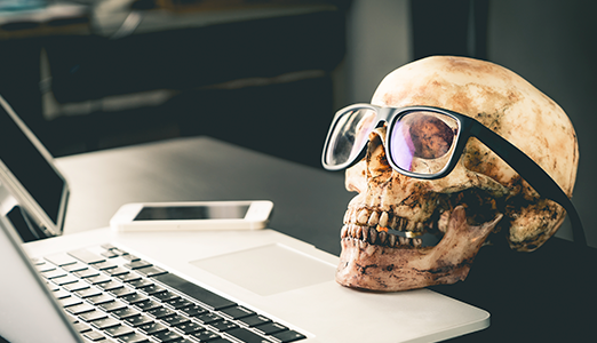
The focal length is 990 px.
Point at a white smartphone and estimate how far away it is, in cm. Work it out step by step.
Location: (192, 215)
Edge pixels: (110, 220), (270, 213)
Size in the image = √((270 − 110)² + (220 − 213)²) = 160 px
Real size ≈ 13.8 cm
Distance = focal length × real size ÷ size in the image = 990 × 13.8 ÷ 160 = 85.4 cm
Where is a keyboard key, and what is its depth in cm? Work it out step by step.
Location: (196, 292)
Edge pixels: (157, 276), (235, 305)
Size in the image = √((235 − 157)² + (305 − 276)²) = 83 px
Real size ≈ 5.7 cm
Distance = focal length × real size ÷ size in the image = 990 × 5.7 ÷ 83 = 68.0 cm
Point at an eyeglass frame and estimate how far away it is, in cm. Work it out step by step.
Location: (461, 142)
Edge pixels: (335, 114), (575, 208)
Size in the image = √((575 − 335)² + (208 − 114)²) = 258 px
Real size ≈ 17.5 cm
Distance = focal length × real size ÷ size in the image = 990 × 17.5 ÷ 258 = 67.2 cm
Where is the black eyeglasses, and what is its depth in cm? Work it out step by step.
Location: (431, 148)
Edge pixels: (333, 120), (573, 205)
Size in the image = √((573 − 333)² + (205 − 120)²) = 255 px
Real size ≈ 17.9 cm
Distance = focal length × real size ÷ size in the image = 990 × 17.9 ÷ 255 = 69.5 cm
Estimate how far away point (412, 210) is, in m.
0.70
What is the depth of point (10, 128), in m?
0.91
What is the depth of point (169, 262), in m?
0.75
